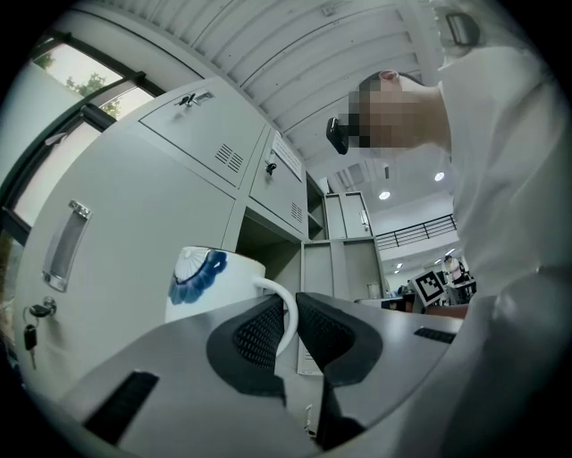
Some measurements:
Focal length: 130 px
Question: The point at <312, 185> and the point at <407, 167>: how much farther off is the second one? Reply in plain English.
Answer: Looks like 110.0 inches.

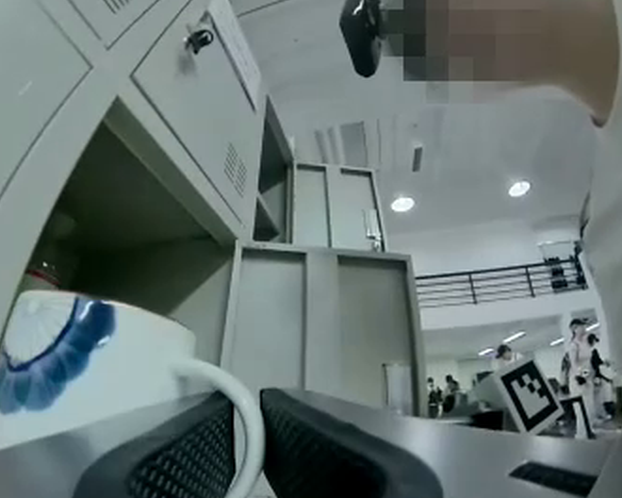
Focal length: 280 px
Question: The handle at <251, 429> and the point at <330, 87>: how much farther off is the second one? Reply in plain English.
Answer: Looks like 60.5 inches.

